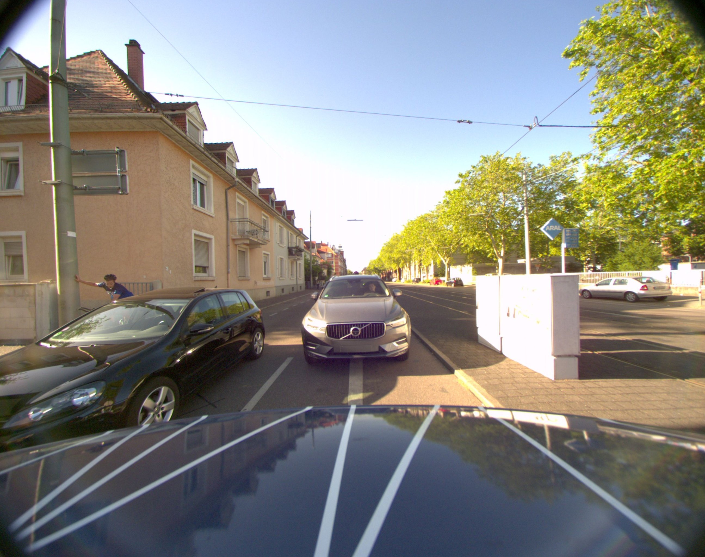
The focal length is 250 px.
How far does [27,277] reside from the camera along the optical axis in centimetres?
925

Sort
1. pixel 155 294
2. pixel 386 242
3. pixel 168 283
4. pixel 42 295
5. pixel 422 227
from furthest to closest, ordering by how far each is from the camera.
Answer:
1. pixel 386 242
2. pixel 422 227
3. pixel 168 283
4. pixel 155 294
5. pixel 42 295

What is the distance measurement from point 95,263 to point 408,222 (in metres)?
57.0

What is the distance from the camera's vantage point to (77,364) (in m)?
2.47

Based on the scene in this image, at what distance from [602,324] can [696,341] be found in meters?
2.01

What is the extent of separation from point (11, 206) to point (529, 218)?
36546 millimetres

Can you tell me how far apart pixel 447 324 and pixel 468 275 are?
41.5 meters

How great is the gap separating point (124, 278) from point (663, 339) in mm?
16062

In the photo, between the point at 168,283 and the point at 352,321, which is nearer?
the point at 352,321

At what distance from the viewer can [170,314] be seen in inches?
131

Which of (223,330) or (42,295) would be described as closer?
(223,330)

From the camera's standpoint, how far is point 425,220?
46960 millimetres

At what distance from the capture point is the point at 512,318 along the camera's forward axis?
4.01 metres

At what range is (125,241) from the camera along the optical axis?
922cm

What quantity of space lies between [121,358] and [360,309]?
3320 millimetres

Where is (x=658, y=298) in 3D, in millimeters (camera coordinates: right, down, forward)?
(16465, 919, 13372)

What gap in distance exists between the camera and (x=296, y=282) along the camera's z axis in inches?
1172

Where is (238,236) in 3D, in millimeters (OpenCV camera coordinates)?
(-6658, -2601, 14352)

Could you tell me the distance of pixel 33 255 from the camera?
925cm

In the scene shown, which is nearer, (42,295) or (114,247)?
(42,295)

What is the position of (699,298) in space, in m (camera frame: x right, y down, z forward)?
(15.83, 0.78, 11.32)

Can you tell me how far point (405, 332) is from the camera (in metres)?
4.08

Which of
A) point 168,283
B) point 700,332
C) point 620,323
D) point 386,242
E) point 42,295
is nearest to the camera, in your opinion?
point 42,295
